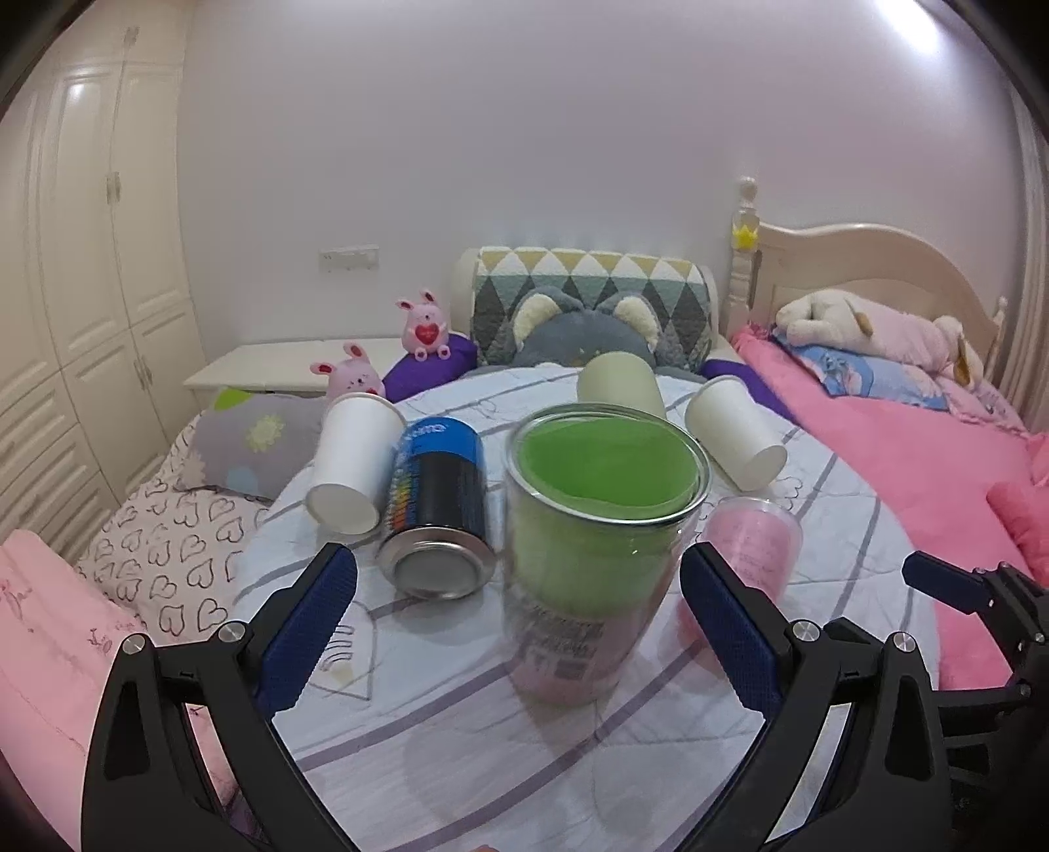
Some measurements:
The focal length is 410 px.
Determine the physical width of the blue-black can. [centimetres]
5 cm
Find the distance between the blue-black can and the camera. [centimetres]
20 cm
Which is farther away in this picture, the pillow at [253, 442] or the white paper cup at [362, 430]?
the pillow
